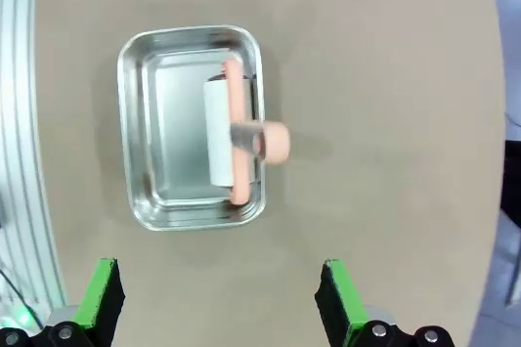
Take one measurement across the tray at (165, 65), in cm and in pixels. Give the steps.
Physical size ~ 18.6 cm
Edges: (186, 27), (200, 228)
Size in the image = sqrt((200 - 186)**2 + (228 - 27)**2) = 201 px
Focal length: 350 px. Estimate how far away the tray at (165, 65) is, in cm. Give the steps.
Distance from the camera = focal length * physical size / size in the image = 350 * 18.6 / 201 = 32.4 cm
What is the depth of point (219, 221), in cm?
33.5
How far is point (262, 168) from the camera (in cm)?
33.1
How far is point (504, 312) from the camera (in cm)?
136.1
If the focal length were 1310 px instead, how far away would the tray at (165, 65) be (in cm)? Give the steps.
Distance from the camera = focal length * physical size / size in the image = 1310 * 18.6 / 201 = 121.2 cm
